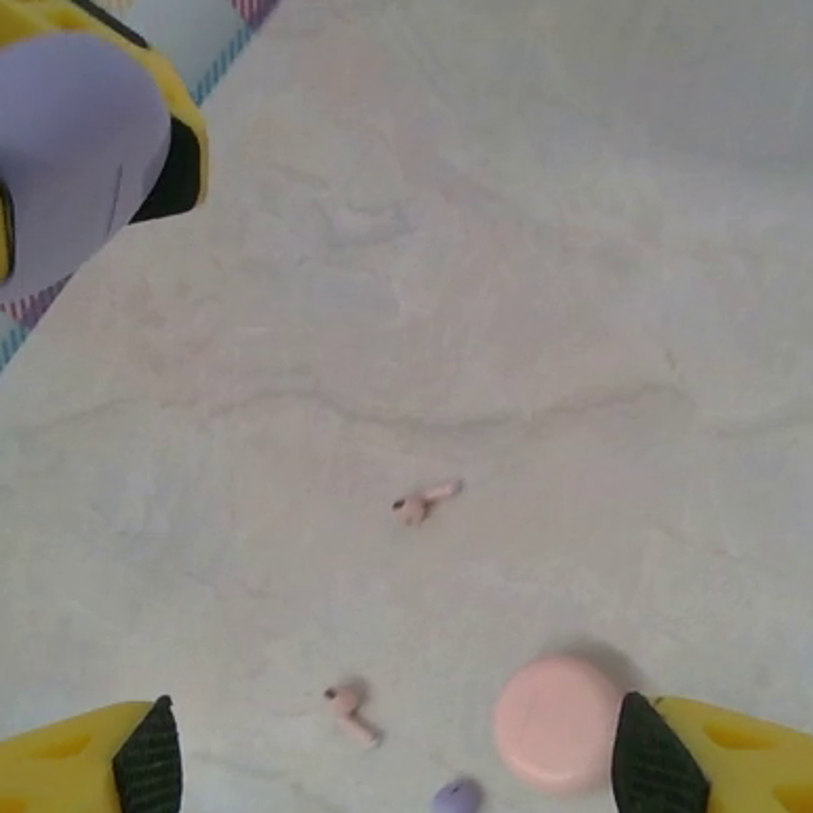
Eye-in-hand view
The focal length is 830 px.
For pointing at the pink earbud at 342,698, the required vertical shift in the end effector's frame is down.
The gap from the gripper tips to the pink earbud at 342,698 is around 27.7 cm.
